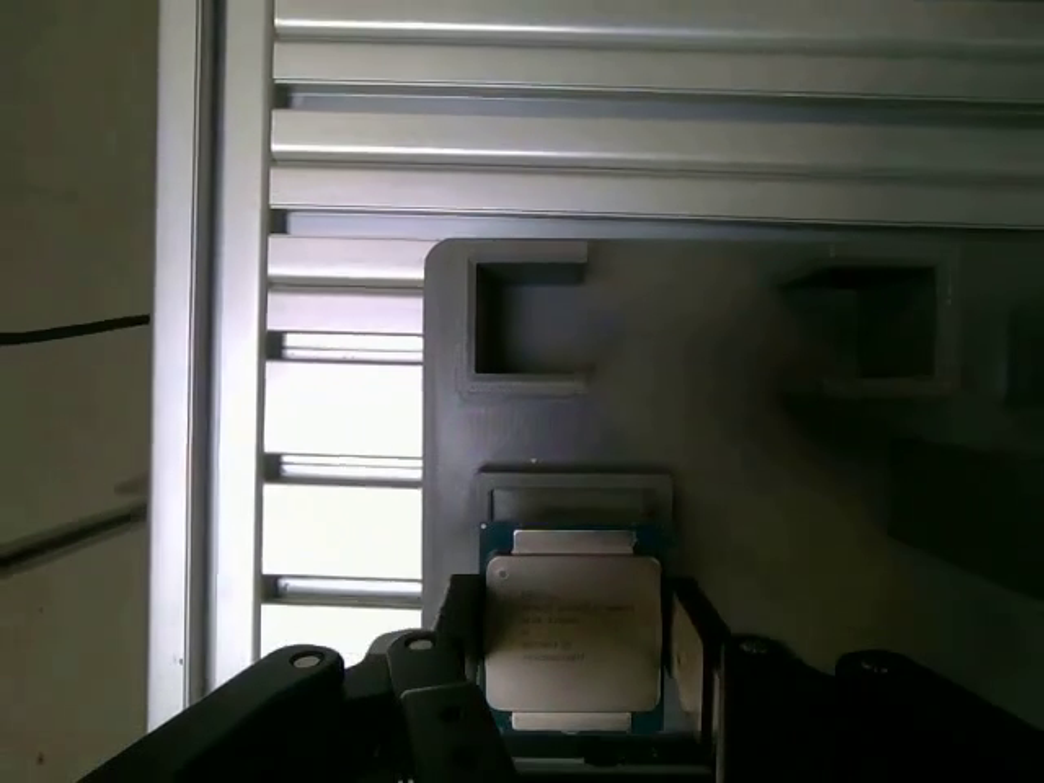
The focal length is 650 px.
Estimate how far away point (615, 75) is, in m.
0.204
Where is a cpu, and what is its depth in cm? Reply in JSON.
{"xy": [571, 627], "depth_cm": 15.4}
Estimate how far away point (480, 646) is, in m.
0.151
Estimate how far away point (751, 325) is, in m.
0.199
